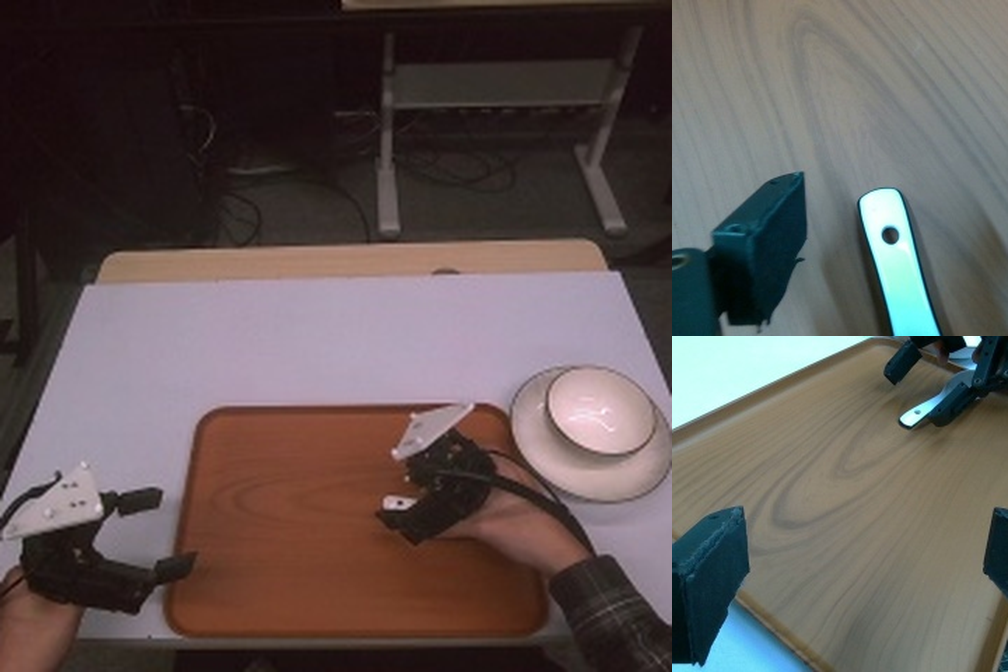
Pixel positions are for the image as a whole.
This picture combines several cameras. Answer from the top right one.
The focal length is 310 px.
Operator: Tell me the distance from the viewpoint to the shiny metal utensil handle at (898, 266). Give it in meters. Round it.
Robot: 0.10
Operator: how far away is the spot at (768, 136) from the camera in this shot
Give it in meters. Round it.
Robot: 0.14
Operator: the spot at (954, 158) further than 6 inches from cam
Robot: No.
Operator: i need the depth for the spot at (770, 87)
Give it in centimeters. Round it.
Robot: 15
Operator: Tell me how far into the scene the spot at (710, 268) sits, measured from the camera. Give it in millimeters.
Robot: 65
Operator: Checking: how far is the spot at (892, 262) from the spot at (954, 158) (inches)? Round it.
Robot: 2
